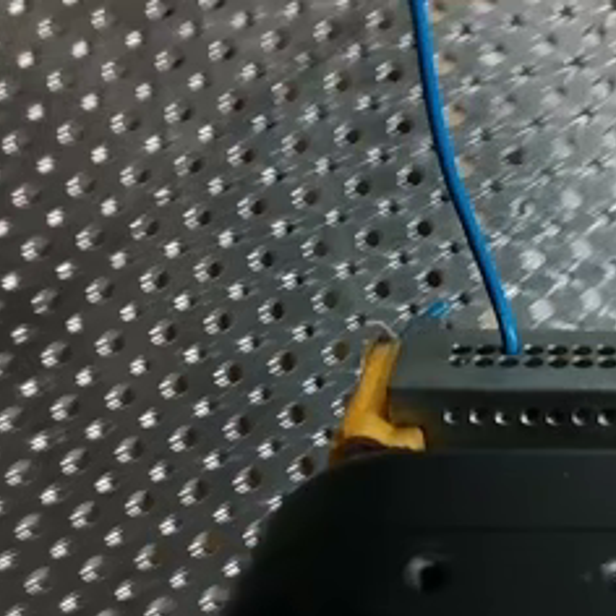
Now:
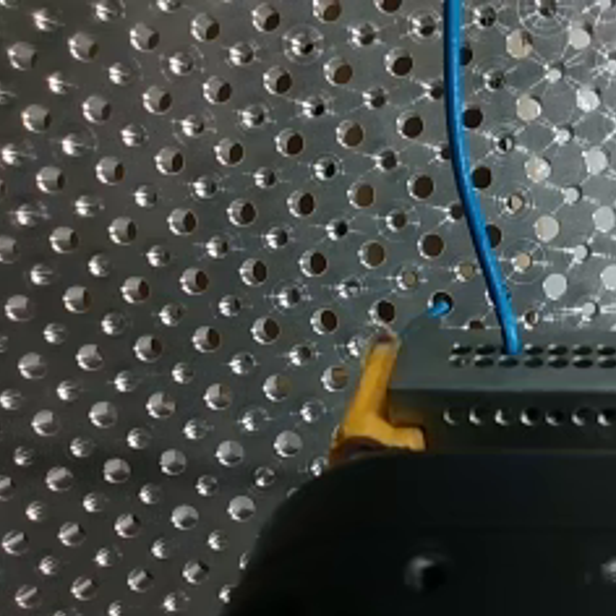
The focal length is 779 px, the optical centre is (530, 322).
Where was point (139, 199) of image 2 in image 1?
[147, 419]
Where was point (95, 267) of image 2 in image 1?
[105, 483]
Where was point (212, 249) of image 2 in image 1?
[213, 459]
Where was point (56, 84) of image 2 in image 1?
[73, 323]
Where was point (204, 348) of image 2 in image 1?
[205, 551]
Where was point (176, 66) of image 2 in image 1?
[181, 302]
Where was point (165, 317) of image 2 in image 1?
[169, 524]
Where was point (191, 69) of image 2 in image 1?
[195, 304]
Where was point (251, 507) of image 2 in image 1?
out of view
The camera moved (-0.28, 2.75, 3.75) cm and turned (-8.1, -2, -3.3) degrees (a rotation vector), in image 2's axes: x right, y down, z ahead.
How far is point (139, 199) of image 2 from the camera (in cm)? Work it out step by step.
In image 1: (147, 419)
Lens distortion: small
Without the rotation = (147, 419) rotated by (8.1, 2, 3.3) degrees = (181, 287)
Shift in y = 287 - 199 = 88 px
Pixels from centre = 287 - 322 = -35 px
Depth = (focal length · move down - pixels from centre · move ahead) / shift = (779 · 2.75 - (-35) · 3.75) / 88 = (2142.25 - (-131.25)) / 88 = 2273.5 / 88 = 25.8 cm
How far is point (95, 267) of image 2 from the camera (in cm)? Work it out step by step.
In image 1: (105, 483)
Lens distortion: small
Without the rotation = (105, 483) rotated by (8.1, 2, 3.3) degrees = (141, 346)
Shift in y = 346 - 267 = 79 px
Pixels from centre = 346 - 322 = 24 px
Depth = (focal length · move down - pixels from centre · move ahead) / shift = (779 · 2.75 - 24 · 3.75) / 79 = (2142.25 - 90) / 79 = 2052.25 / 79 = 26.0 cm
